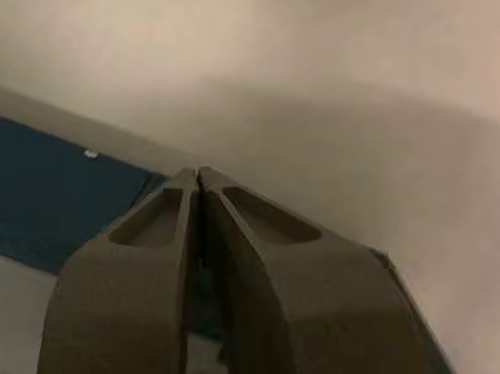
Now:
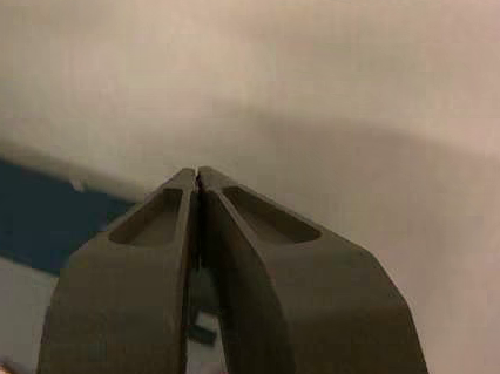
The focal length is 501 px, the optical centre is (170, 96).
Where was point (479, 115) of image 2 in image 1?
[479, 298]
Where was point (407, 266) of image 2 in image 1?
out of view
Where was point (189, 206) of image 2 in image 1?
on the gripper
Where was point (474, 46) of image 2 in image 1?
[478, 229]
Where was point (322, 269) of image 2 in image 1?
on the gripper
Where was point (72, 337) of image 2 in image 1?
on the gripper
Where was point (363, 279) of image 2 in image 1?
on the gripper
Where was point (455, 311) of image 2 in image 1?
out of view
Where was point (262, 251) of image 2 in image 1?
on the gripper
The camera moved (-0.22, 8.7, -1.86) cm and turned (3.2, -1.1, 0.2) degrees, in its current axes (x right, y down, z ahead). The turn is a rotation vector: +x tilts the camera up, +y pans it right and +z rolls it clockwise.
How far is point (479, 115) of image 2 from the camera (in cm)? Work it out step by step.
Match in image 1: (479, 298)
Lens distortion: small
With the camera's turn undone = (479, 298) rotated by (-3.2, 1.1, -0.2) degrees = (501, 333)
Disparity in y = 333 - 115 = 218 px
Pixels from centre = 333 - 96 = 237 px
Depth = (focal length * move down - pixels from centre * move ahead) / disparity = (501 * 8.7 - 237 * (-1.86)) / 218 = (4358.7 - (-440.82)) / 218 = 4799.52 / 218 = 22.0 cm
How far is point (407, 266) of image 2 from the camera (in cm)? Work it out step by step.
Match in image 1: out of view, so can't triangulate
Depth by eye ≈ 23.0 cm
